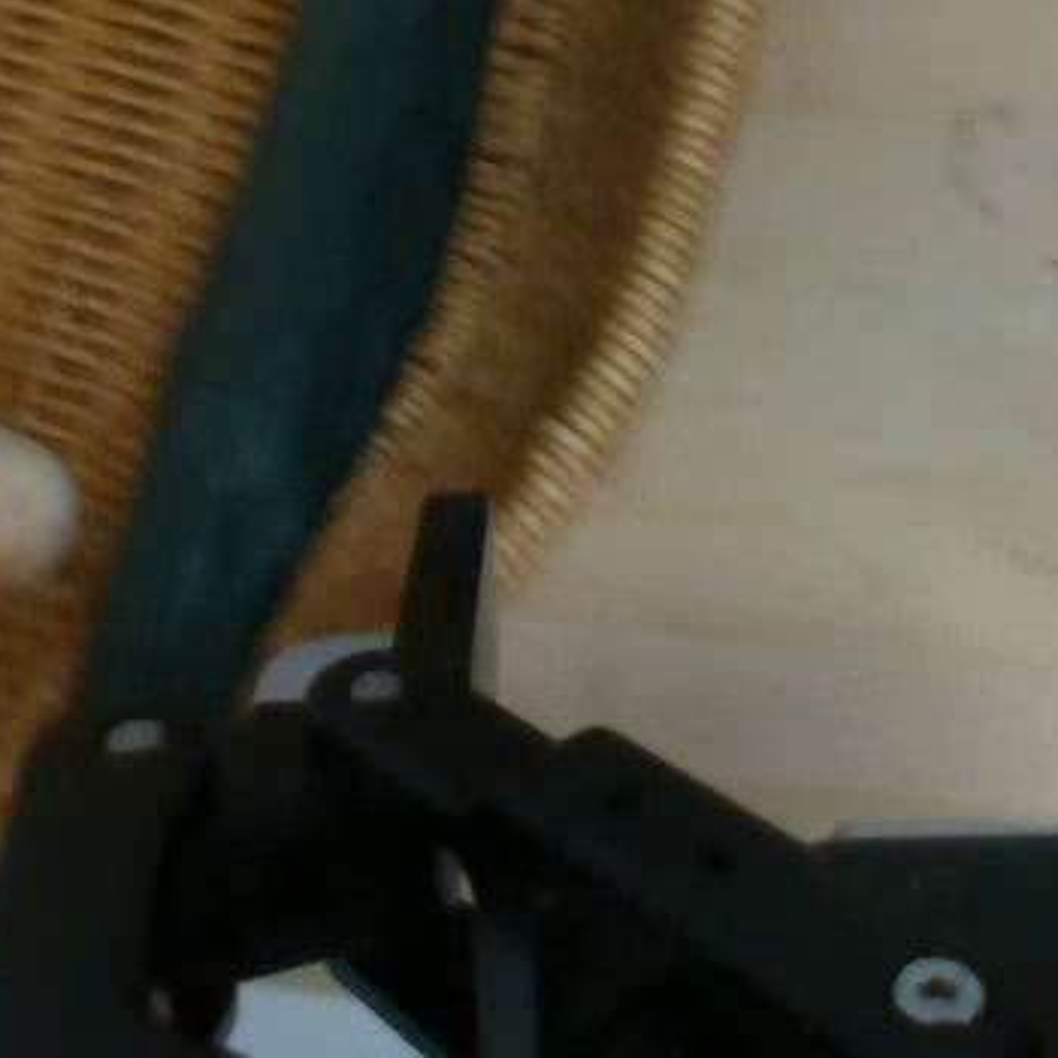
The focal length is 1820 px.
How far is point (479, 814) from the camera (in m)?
0.12
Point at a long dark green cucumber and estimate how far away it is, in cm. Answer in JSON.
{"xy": [327, 258], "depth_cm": 30.9}
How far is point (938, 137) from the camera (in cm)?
33.2
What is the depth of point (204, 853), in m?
0.13
